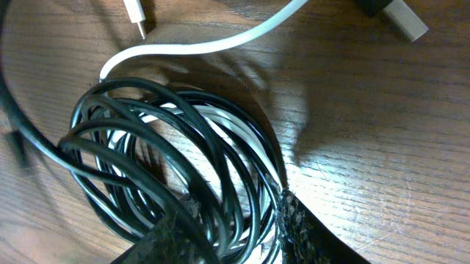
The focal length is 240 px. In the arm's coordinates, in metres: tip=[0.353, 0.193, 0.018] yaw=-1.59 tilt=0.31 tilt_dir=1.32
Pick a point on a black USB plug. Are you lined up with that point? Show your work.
Black USB plug: pixel (408, 24)
Spot straight below the gripper: (237, 207)
Offset right in the image ~ 0.053 m
Offset up in the image ~ 0.072 m
Image right, in the arm's axes = (cos(yaw), sin(yaw)) = (cos(-1.59), sin(-1.59)) = (-0.019, -1.000)
Image up, in the arm's axes = (-sin(yaw), cos(yaw)) = (1.000, -0.019)
Move = offset right * image right + offset up * image up = 0.053 * (-0.019, -1.000) + 0.072 * (1.000, -0.019) = (0.071, -0.054) m
Target = tip + move = (0.353, 0.193) + (0.071, -0.054) = (0.424, 0.139) m
Length of the move = sqrt(0.071**2 + (-0.054)**2) = 0.089 m
Lined up (within 0.02 m)? 0.089 >= 0.02, so no
